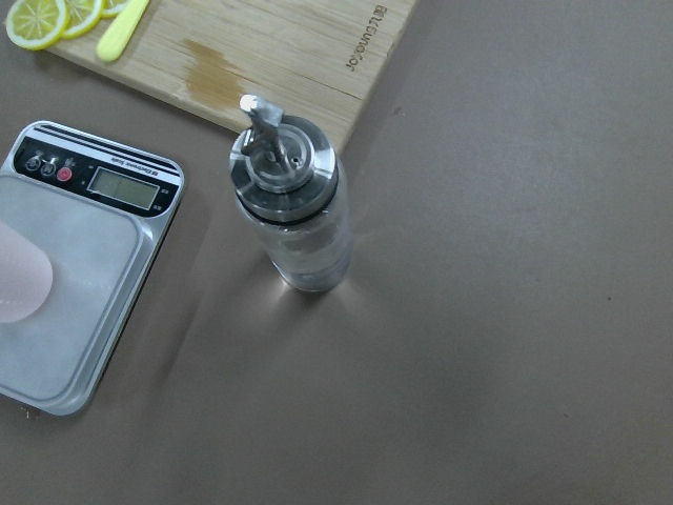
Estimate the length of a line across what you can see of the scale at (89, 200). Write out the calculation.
Actual size ≈ 20.3 cm
Edges: (5, 394), (107, 140)
Apparent size = √((107 − 5)² + (394 − 140)²) = 274 px
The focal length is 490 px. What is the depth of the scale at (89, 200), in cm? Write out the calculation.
Distance = focal length × actual size ÷ apparent size = 490 × 20.3 ÷ 274 = 36.3 cm
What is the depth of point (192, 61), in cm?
41.8
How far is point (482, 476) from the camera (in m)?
0.343
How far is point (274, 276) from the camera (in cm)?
38.3
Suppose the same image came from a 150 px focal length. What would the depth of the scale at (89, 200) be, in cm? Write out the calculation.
Distance = focal length × actual size ÷ apparent size = 150 × 20.3 ÷ 274 = 11.1 cm
